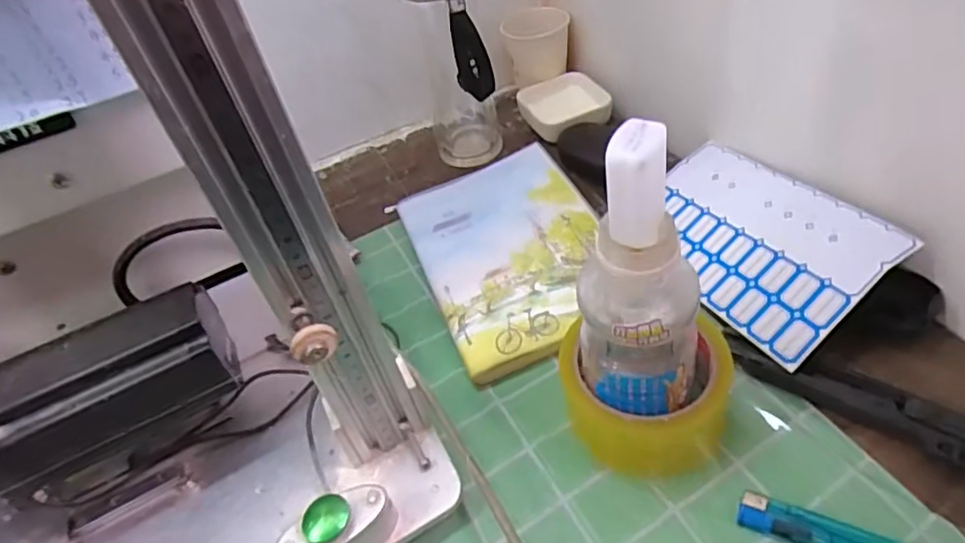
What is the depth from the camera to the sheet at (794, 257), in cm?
45.7
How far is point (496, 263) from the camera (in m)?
0.488
